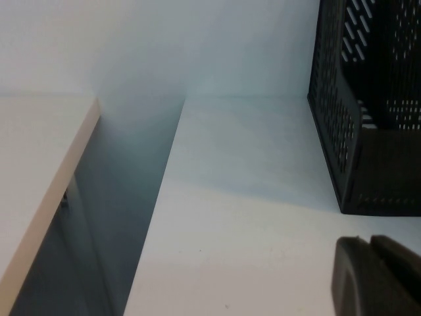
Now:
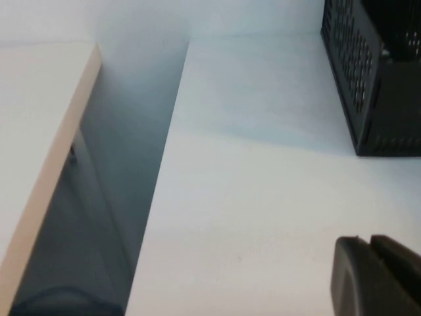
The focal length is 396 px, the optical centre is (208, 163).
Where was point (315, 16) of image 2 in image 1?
[302, 83]
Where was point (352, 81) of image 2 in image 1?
[336, 143]
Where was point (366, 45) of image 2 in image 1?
[348, 113]
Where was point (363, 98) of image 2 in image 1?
[346, 159]
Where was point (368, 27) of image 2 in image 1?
[349, 96]
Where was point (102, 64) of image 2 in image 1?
[100, 116]
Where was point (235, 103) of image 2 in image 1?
[227, 159]
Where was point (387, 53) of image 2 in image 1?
[370, 118]
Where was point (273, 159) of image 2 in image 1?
[263, 213]
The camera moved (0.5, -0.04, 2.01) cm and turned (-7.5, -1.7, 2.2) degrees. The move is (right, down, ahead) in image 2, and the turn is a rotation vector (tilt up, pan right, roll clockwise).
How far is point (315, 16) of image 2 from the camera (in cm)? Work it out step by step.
In image 1: (302, 83)
Lens distortion: small
With the camera's turn undone = (302, 83) rotated by (7.5, 1.7, -2.2) degrees = (314, 22)
Shift in y = 22 - 16 = 6 px, too small to triangulate
Depth ≈ 57.8 cm
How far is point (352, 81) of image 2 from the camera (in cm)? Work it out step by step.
In image 1: (336, 143)
Lens distortion: small
With the camera's turn undone = (336, 143) rotated by (7.5, 1.7, -2.2) degrees = (349, 85)
Shift in y = 85 - 81 = 4 px, too small to triangulate
Depth ≈ 41.7 cm
